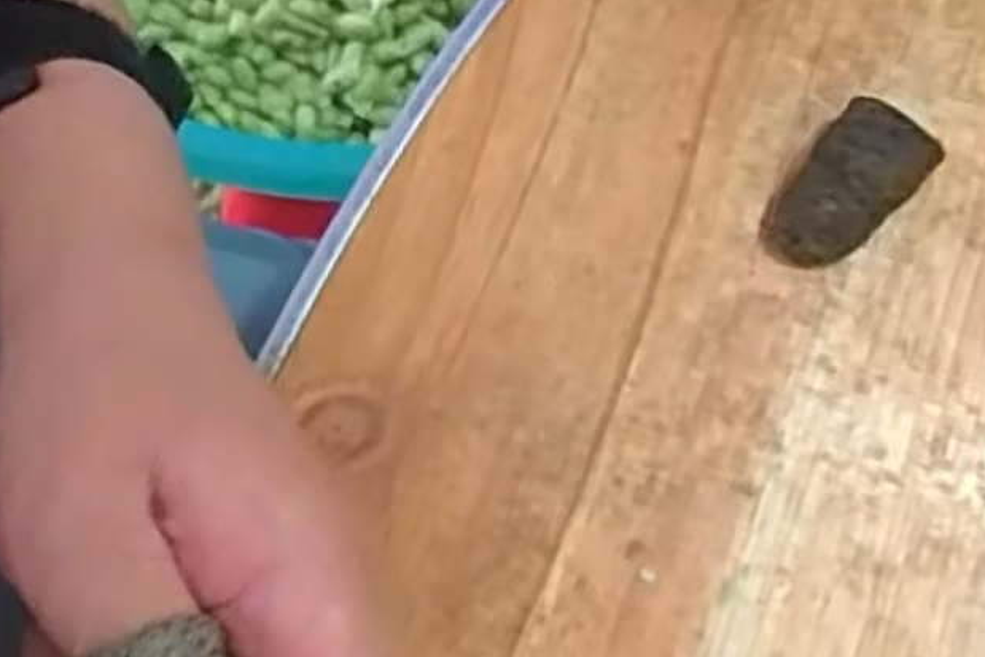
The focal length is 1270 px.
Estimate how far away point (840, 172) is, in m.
0.28
